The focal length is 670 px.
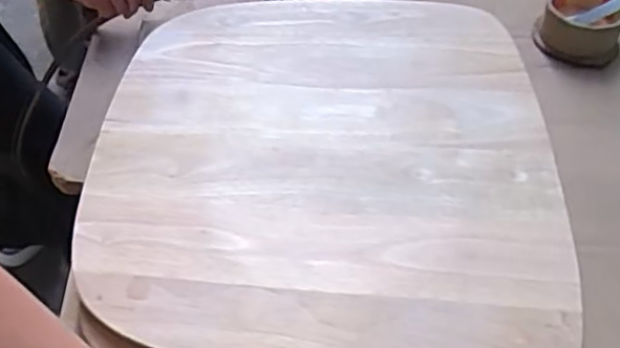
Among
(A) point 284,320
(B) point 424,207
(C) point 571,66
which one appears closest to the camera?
(A) point 284,320

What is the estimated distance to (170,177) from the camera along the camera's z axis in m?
0.614

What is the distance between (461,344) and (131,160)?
32.1 centimetres

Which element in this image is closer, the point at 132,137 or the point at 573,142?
the point at 132,137

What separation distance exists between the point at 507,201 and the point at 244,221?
0.223m

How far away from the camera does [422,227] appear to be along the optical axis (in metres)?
0.586

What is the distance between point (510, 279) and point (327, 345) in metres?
0.151

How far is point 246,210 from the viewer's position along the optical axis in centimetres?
59.5

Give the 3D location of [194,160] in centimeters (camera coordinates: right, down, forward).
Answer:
(-10.9, -1.3, 62.6)

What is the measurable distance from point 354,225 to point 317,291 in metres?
0.072

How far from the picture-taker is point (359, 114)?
0.665 meters

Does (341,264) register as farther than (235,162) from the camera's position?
No

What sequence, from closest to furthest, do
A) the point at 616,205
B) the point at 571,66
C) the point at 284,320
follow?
the point at 284,320, the point at 616,205, the point at 571,66

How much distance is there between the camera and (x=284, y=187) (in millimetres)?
615

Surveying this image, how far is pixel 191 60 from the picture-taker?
713 millimetres

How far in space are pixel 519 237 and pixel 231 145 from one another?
0.856 feet

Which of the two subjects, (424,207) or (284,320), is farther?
(424,207)

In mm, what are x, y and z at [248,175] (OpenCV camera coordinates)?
(-58, 0, 620)

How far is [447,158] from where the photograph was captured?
2.042 ft

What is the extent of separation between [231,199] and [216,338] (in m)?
0.127

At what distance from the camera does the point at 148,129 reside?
0.652 m

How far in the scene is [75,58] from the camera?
65.90 inches

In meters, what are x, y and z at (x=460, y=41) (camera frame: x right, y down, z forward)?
(0.156, -0.141, 0.720)
